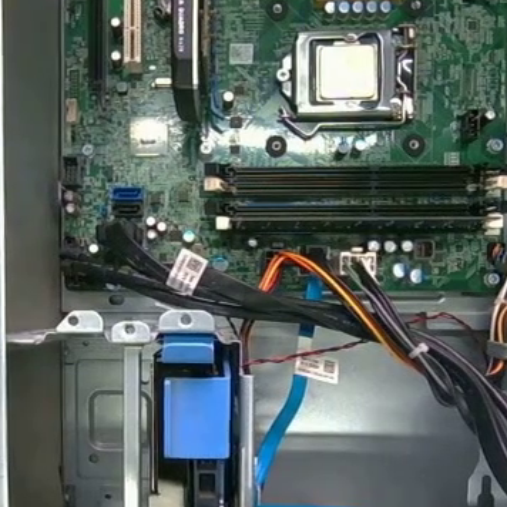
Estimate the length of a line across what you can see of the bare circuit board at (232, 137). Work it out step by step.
Real size ~ 24.5 cm
Endpoints: (63, 136), (506, 140)
Size in pixels = sqrt((506 - 63)**2 + (140 - 136)**2) = 443 px
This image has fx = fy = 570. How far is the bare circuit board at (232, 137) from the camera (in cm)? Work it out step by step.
Depth = focal length * real size / size in pixels = 570 * 24.5 / 443 = 31.5 cm
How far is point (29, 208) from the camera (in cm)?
26.1
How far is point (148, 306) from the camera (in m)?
0.330
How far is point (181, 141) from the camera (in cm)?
31.7
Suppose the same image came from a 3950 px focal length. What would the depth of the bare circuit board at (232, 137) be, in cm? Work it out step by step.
Depth = focal length * real size / size in pixels = 3950 * 24.5 / 443 = 218.5 cm
